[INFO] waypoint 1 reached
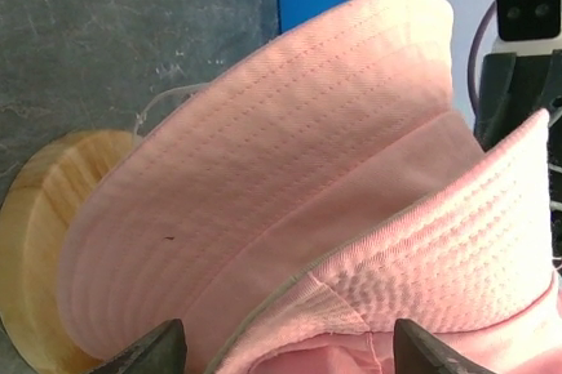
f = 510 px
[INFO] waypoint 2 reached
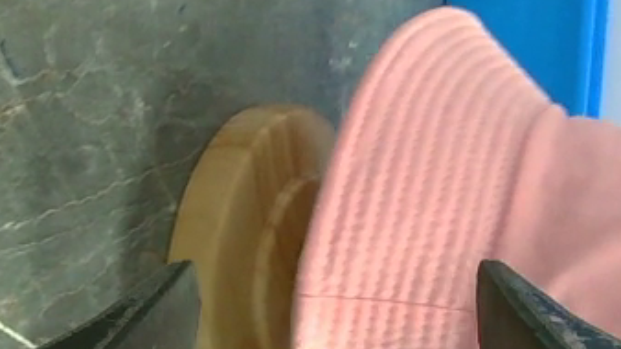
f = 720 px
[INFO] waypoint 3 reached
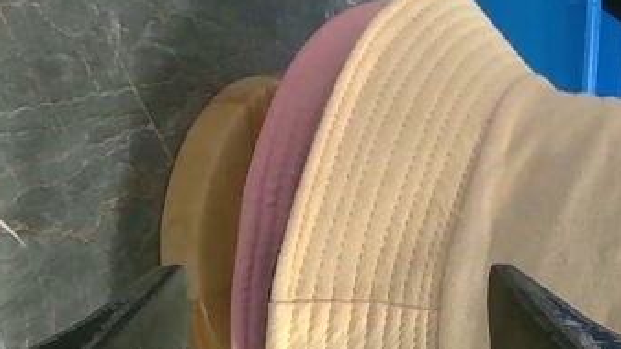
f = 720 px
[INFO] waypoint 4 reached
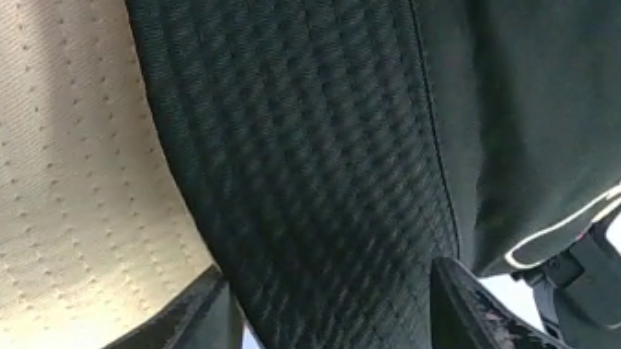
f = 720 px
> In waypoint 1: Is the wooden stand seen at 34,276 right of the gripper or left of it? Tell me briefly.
Left, as far as I can tell.
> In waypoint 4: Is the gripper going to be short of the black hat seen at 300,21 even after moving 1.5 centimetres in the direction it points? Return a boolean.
true
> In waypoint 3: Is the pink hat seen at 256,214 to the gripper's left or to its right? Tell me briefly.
That's left.
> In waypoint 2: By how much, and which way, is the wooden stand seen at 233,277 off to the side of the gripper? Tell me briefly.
Roughly 4.1 centimetres to the left.
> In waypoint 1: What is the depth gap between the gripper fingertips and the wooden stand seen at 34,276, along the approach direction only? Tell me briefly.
6.6 centimetres forward.
